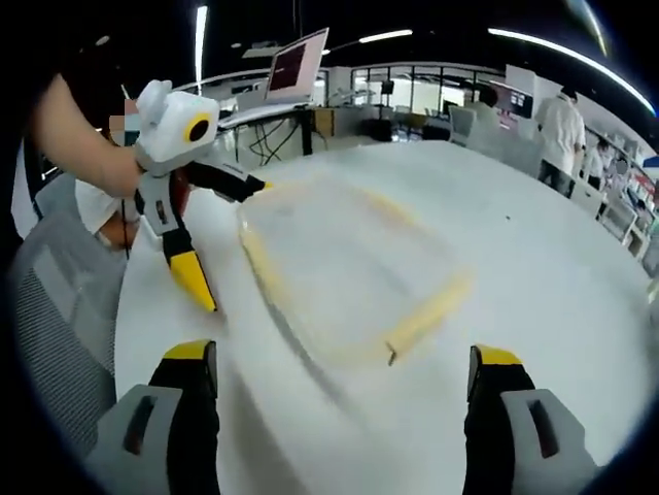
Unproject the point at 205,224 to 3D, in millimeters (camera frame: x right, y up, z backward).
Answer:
(-211, 42, -300)

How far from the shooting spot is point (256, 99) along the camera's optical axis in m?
4.085

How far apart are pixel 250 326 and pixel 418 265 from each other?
0.176m

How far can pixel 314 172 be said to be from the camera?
0.453 meters

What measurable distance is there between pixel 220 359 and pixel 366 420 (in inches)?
4.64

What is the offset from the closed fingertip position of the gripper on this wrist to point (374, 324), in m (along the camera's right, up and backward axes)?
(0.018, -0.005, -0.042)

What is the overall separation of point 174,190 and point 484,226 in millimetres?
411

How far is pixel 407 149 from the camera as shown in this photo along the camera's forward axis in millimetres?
665

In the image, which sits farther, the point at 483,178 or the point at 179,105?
the point at 483,178

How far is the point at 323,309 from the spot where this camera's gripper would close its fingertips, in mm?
60

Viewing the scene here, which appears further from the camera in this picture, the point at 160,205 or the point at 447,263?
the point at 447,263

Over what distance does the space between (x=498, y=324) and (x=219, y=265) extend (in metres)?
0.301

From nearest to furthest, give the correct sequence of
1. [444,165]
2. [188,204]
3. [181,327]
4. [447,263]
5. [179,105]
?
[179,105] → [181,327] → [447,263] → [188,204] → [444,165]

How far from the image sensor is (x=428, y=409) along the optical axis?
110 millimetres

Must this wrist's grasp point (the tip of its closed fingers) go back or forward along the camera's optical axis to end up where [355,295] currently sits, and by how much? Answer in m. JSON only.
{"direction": "forward", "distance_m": 0.066}

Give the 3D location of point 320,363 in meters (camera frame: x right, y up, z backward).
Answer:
(-0.013, -0.082, -0.144)

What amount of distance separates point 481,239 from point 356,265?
0.187 m

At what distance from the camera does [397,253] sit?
0.782 ft

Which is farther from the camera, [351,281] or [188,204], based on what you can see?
[188,204]

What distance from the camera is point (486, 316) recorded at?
0.165 metres

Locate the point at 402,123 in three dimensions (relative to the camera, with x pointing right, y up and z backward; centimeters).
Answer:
(152.5, 302.9, -441.5)

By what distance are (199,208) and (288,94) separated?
18.07 inches

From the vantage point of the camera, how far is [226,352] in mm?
146

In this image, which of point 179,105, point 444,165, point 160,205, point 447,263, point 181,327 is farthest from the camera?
point 444,165

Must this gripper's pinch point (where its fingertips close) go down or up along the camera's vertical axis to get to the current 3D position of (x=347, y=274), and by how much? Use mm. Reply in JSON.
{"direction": "up", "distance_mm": 31}

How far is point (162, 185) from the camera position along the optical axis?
0.451ft

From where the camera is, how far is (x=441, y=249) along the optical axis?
0.800 feet
